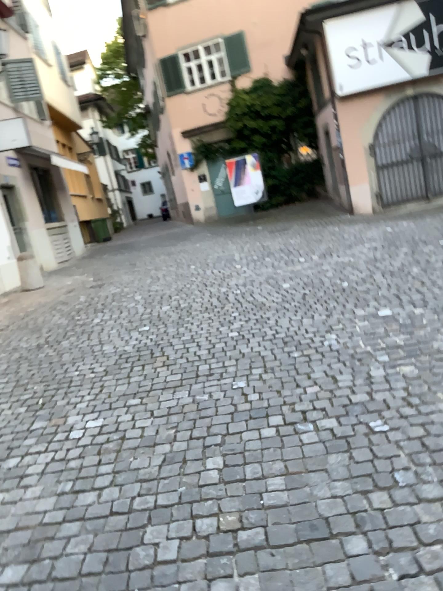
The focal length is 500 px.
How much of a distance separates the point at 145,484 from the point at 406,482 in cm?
119

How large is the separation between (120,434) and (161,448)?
0.37 meters

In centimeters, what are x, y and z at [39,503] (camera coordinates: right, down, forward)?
(-88, 104, 241)

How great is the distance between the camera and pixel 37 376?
425cm

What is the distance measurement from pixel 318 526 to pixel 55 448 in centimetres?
169

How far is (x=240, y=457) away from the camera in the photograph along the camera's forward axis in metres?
2.49

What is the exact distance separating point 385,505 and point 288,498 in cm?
39

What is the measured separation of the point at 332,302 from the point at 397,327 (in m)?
1.02

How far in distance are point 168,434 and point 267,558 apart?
1157 mm

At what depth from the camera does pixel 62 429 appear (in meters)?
3.16

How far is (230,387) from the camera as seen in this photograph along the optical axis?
3.35 metres

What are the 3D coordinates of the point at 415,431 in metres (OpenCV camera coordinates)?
(0.95, 0.69, 2.41)

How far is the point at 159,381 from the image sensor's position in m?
3.69

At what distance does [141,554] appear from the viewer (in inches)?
76.8

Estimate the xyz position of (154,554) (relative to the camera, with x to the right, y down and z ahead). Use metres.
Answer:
(-0.26, 1.03, 1.94)

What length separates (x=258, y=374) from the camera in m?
3.49

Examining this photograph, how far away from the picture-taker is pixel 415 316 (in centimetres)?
409

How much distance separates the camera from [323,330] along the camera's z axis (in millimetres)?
4141
